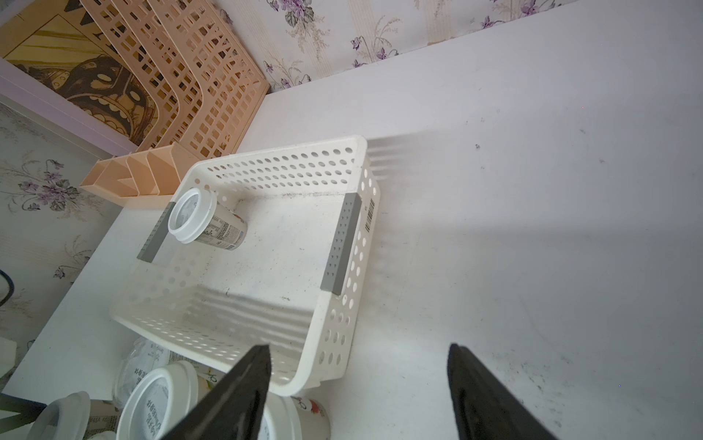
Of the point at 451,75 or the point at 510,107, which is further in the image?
the point at 451,75

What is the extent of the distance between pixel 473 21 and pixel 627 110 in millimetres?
279

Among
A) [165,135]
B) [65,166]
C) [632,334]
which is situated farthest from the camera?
[65,166]

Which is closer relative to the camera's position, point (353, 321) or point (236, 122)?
point (353, 321)

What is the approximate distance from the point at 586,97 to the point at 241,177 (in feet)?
1.42

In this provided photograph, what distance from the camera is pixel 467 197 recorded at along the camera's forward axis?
0.26m

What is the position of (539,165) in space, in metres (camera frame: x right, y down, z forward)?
(0.184, -0.049, 0.244)

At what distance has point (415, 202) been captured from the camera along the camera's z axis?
11.11 inches

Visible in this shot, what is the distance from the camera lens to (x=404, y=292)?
0.791 ft

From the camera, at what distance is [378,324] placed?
23.6cm

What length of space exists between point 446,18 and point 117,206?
2.798 feet

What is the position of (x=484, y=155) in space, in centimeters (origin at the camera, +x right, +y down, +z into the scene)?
(14.5, -6.5, 27.4)

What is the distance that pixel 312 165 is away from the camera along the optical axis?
12.31 inches

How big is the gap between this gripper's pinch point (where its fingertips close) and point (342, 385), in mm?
160

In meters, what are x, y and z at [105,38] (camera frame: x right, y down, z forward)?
(-0.479, -0.323, 0.475)

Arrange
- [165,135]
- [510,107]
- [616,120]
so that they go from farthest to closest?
[165,135] > [510,107] > [616,120]

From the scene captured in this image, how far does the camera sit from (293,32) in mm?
501

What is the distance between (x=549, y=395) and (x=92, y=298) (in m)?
0.73

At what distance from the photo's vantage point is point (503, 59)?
0.33 m

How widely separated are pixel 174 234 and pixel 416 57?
441 mm

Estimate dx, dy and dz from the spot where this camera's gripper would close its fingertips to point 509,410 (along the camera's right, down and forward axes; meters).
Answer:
(0.040, -0.005, -0.032)

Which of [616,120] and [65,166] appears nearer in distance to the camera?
[616,120]

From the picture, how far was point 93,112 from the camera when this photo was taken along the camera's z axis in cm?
46.2

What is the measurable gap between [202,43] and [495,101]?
51.0 centimetres

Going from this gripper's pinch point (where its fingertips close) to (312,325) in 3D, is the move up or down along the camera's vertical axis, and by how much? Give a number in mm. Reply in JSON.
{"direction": "down", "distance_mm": 22}

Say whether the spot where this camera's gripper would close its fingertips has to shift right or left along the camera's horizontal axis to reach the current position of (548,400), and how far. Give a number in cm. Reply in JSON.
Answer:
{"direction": "right", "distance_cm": 13.3}

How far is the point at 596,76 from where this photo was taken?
0.26 meters
